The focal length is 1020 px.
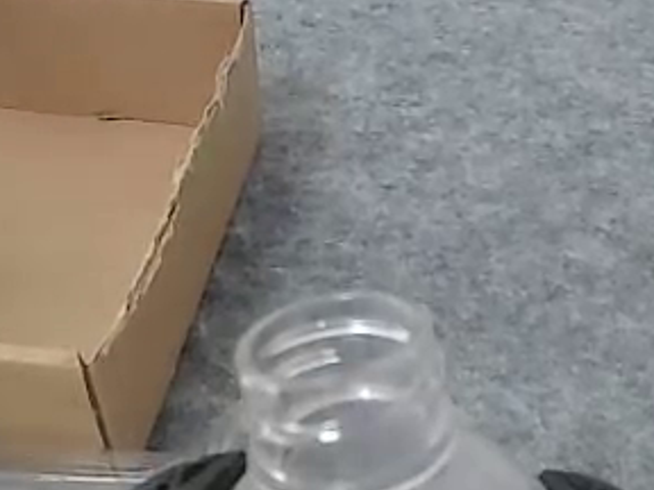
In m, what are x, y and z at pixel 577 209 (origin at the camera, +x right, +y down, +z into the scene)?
(0.083, -0.012, 0.332)

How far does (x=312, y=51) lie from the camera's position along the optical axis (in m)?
0.409

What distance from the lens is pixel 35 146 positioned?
1.235ft

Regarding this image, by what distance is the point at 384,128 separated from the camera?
0.370 meters

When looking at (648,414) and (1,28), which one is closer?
(648,414)

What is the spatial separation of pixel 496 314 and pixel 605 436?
0.171 feet

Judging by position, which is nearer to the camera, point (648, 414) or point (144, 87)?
point (648, 414)

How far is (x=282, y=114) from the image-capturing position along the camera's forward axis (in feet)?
1.246

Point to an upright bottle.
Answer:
(348,386)

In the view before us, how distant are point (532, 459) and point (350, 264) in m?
0.089

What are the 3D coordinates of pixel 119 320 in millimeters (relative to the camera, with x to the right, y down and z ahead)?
(-49, 18, 248)

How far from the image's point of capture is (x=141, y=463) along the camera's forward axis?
10.33 inches

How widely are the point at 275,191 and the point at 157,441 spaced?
0.103 meters

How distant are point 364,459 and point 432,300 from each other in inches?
7.85

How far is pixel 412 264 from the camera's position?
0.320 meters

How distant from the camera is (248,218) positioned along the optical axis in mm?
340

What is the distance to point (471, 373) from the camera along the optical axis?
287 millimetres
